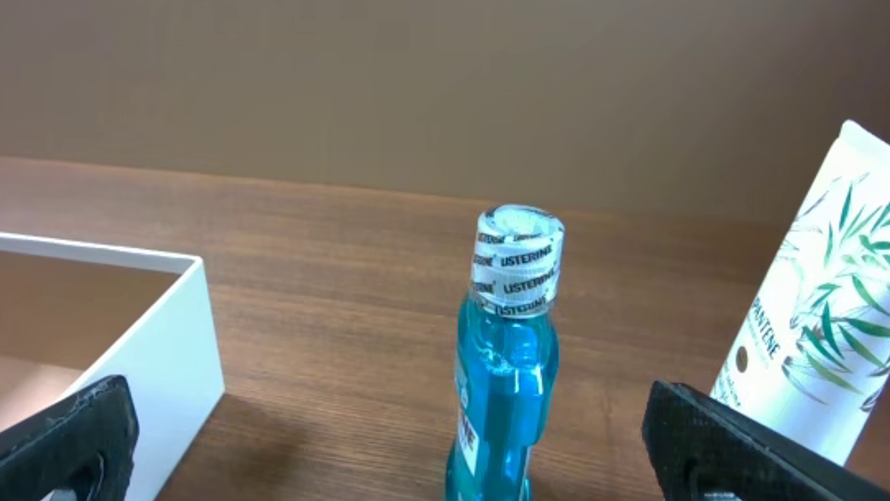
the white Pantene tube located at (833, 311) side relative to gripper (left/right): right
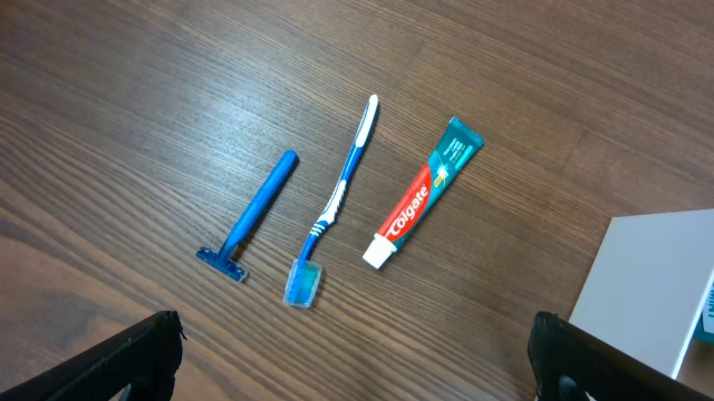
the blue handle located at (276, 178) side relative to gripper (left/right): left
